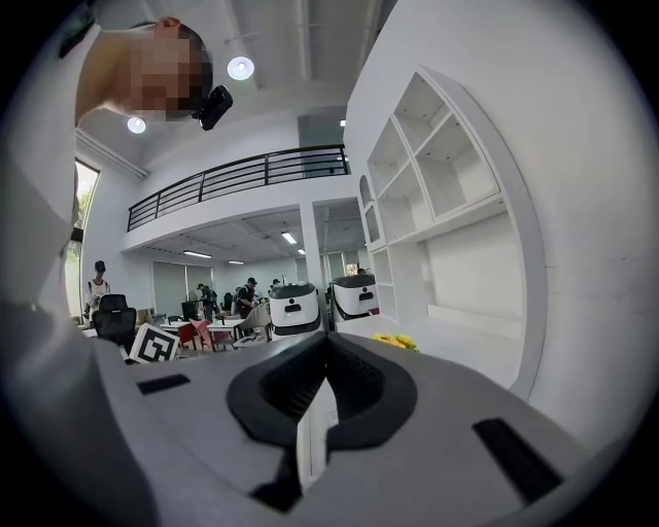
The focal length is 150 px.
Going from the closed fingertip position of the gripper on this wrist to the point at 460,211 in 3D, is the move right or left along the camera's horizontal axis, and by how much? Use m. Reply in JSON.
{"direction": "right", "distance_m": 0.439}

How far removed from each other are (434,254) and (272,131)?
409.9cm

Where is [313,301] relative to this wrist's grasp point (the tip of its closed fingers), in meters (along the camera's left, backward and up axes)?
(0.156, -1.521, -0.423)

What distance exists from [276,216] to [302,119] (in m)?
2.569

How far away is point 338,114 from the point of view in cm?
310.6

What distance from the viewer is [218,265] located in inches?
208.00

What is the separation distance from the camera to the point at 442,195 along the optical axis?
0.545 metres

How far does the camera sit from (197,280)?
193.57 inches

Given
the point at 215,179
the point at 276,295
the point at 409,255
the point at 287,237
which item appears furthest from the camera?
the point at 287,237

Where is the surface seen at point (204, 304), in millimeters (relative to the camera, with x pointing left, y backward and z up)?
(4505, -4618, -1718)

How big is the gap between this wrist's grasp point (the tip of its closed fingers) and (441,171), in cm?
82.2

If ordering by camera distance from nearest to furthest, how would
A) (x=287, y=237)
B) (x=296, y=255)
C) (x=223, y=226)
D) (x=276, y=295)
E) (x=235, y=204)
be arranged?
(x=276, y=295) → (x=235, y=204) → (x=223, y=226) → (x=287, y=237) → (x=296, y=255)

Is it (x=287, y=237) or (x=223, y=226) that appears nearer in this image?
(x=223, y=226)

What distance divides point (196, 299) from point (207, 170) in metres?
4.448

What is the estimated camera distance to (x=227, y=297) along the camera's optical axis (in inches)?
204.06

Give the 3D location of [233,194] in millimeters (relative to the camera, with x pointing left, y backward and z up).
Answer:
(1686, -2383, 1112)

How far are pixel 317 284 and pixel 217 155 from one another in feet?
12.188

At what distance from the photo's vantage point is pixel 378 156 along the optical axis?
945 mm

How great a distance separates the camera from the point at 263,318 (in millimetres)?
1973

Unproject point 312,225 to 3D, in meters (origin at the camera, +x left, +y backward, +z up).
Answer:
(0.254, -2.400, 0.488)

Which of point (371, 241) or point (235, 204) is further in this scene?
point (235, 204)

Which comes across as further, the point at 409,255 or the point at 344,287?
the point at 344,287

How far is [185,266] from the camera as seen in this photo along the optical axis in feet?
15.302

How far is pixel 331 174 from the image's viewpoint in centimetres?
276.6

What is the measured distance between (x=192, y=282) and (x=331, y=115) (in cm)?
715.3

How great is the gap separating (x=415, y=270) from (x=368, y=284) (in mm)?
746

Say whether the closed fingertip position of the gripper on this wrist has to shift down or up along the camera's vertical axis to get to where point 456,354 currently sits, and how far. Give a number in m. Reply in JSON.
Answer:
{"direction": "down", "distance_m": 0.320}
